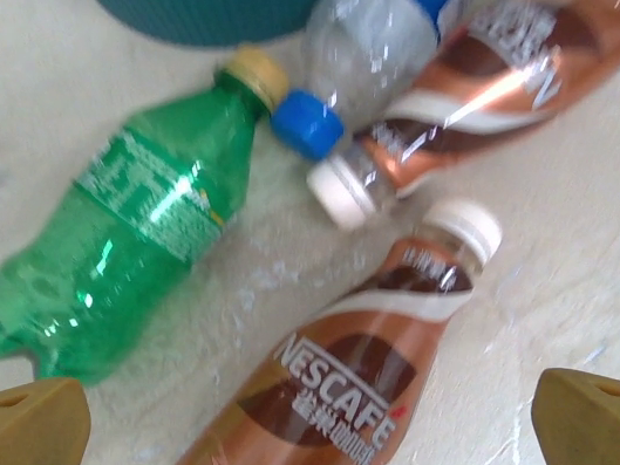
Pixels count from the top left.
Query: If the dimpled green bottle at column 70, row 300 were pushed directly away from the brown bottle at column 311, row 429, would it move to the right or left in the image?
Result: Left.
Query: For a person facing the camera, which one is on their left, the dimpled green bottle at column 70, row 300 or the brown bottle at column 311, row 429?
Result: The brown bottle.
Query: Which of the brown bottle at column 311, row 429 or the dimpled green bottle at column 70, row 300 survives longer if the picture is cropped downward from its top?
Result: The brown bottle.
